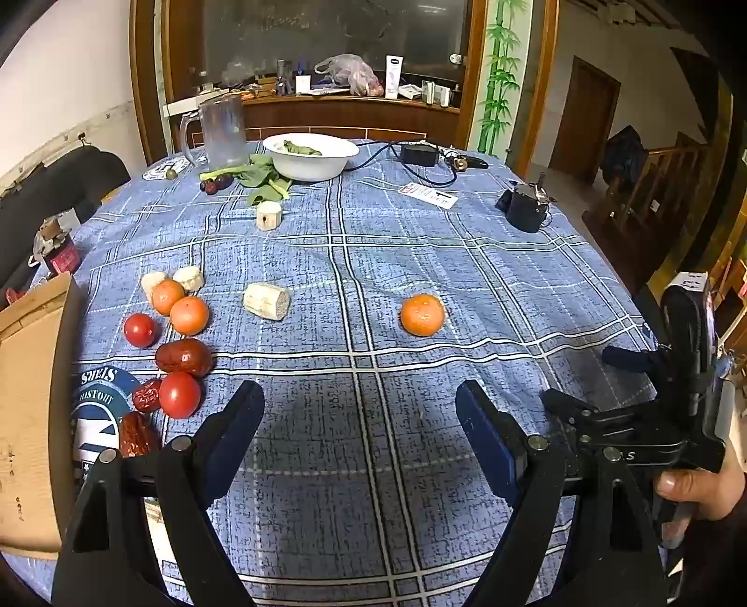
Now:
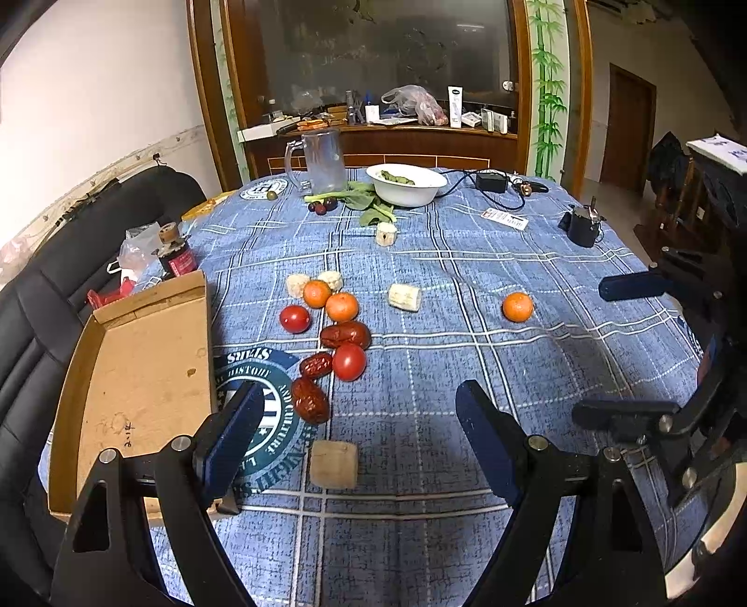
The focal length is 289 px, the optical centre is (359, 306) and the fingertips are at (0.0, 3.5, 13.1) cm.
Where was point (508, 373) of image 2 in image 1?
[396, 416]
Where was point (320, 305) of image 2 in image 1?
[167, 312]
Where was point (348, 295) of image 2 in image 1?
[195, 300]
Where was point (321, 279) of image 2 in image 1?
[174, 278]
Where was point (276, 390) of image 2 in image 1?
[116, 422]
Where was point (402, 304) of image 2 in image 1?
[259, 311]
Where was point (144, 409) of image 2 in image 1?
[16, 435]
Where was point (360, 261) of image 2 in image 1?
[226, 252]
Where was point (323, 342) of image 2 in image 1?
[158, 364]
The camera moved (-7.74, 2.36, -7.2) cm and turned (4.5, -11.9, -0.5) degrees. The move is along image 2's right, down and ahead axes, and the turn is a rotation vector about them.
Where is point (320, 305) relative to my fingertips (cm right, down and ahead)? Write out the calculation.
Same point in image 1: (167, 312)
Lens distortion: too large to triangulate
Depth ≈ 31.6 cm
Right of the camera = (x − centre x) × depth ÷ focal length = (320 − 359) × 31.6 ÷ 289 = -4.3 cm
Down from the camera = (y − centre y) × depth ÷ focal length = (305 − 306) × 31.6 ÷ 289 = -0.1 cm
From the fingertips = (right, down, depth) − fingertips = (-4.3, -0.1, 31.6) − (0.0, 3.5, 13.1) = (-4.3, -3.6, 18.5) cm
Between the fingers? no
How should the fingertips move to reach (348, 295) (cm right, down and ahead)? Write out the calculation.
Same point in image 1: (195, 300)
Lens distortion: too large to triangulate
Depth ≈ 30.0 cm
Right of the camera = (x − centre x) × depth ÷ focal length = (348 − 359) × 30.0 ÷ 289 = -1.1 cm
Down from the camera = (y − centre y) × depth ÷ focal length = (295 − 306) × 30.0 ÷ 289 = -1.1 cm
From the fingertips = (right, down, depth) − fingertips = (-1.1, -1.1, 30.0) − (0.0, 3.5, 13.1) = (-1.1, -4.6, 16.9) cm
Between the fingers? no
